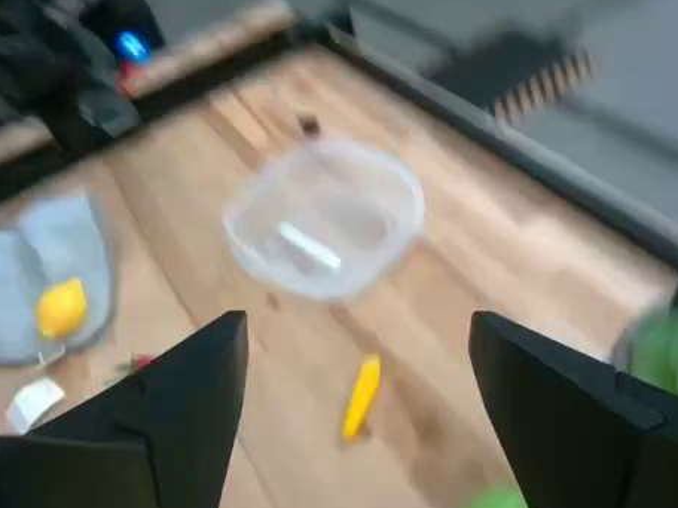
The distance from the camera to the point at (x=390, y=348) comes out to 409 millimetres.
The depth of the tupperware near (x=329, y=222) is 495 millimetres.
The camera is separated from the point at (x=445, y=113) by 564 millimetres.
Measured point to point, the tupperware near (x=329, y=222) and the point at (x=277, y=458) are 231 millimetres apart.
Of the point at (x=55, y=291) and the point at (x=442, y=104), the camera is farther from the point at (x=442, y=104).
